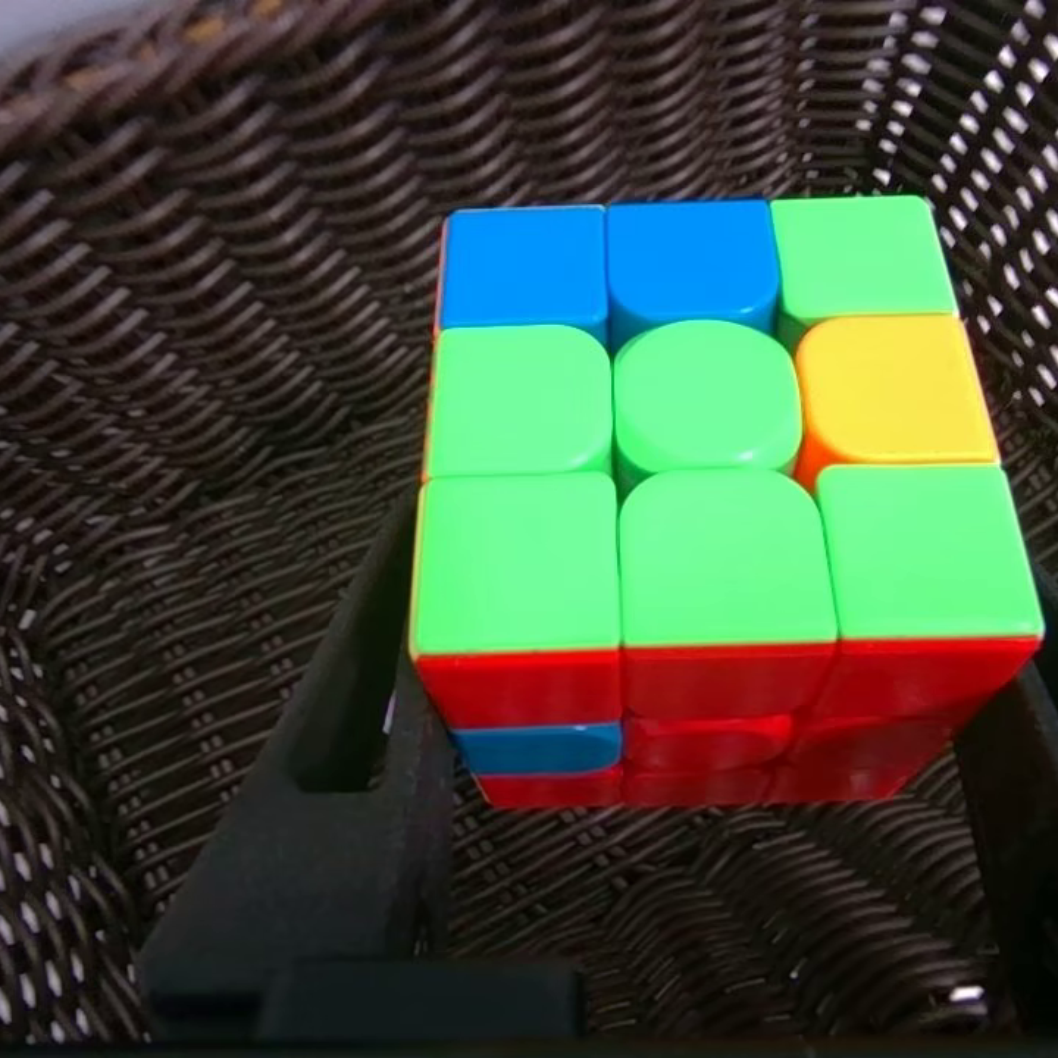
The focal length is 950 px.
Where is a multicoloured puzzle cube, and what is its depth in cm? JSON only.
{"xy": [725, 614], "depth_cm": 9.0}
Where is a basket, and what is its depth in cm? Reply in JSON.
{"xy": [53, 299], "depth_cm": 17.0}
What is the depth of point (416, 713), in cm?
9.3
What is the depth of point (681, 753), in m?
0.115
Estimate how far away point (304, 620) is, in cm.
22.1
